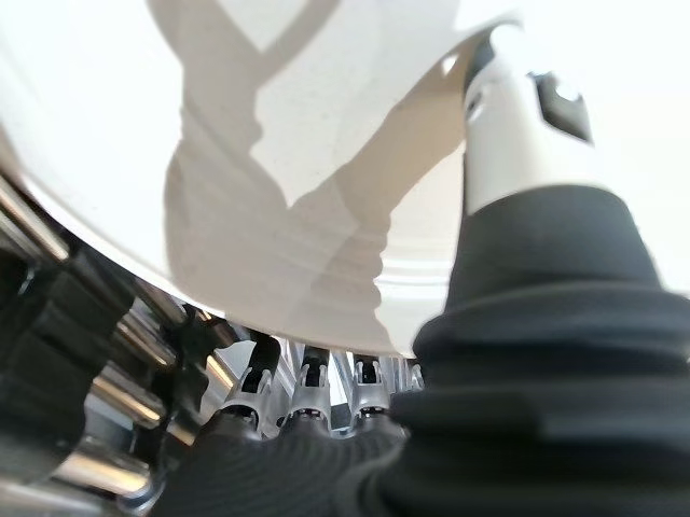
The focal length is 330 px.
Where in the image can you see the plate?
(217,162)

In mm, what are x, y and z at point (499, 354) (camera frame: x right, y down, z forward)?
(22, 12, 46)

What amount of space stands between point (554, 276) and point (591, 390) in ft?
0.05

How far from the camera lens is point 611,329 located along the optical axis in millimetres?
41

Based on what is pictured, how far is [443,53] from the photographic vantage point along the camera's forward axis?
8.9 centimetres

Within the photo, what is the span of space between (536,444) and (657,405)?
0.048ft

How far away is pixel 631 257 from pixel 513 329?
20 millimetres

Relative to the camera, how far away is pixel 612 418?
0.131ft

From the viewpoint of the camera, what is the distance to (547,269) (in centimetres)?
4.6

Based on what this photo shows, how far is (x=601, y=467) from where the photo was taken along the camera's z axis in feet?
0.13

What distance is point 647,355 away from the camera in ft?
0.14

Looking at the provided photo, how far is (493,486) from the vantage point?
0.04m

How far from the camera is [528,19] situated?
0.09 meters

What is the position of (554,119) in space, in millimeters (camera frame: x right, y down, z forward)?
(39, -27, 60)
